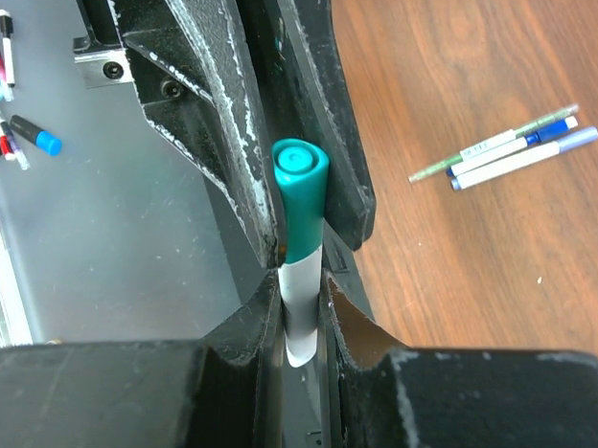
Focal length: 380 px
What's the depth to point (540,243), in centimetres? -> approximately 33.9 cm
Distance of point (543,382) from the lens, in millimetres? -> approximately 31 mm
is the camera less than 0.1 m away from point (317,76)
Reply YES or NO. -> YES
